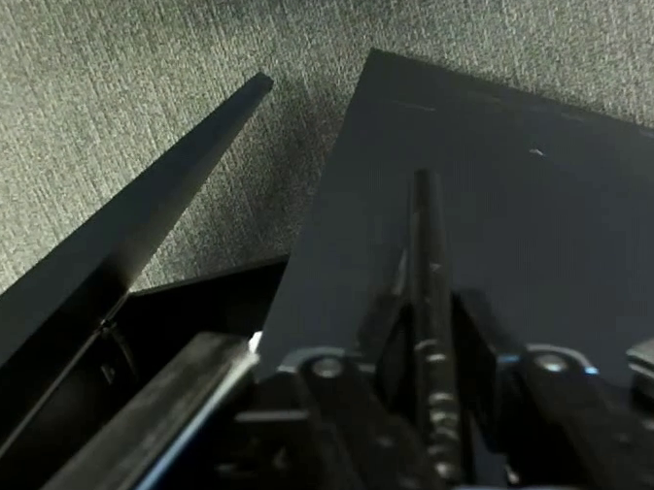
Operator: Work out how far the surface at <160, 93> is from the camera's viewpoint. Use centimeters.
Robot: around 89.8 cm
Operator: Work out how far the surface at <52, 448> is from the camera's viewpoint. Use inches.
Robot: around 25.5 in
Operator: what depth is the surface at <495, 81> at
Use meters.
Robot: around 0.844 m
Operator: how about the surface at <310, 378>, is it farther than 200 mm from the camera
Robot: no
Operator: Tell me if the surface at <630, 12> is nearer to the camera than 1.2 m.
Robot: yes
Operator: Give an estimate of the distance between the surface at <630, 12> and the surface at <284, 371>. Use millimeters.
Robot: around 815 mm
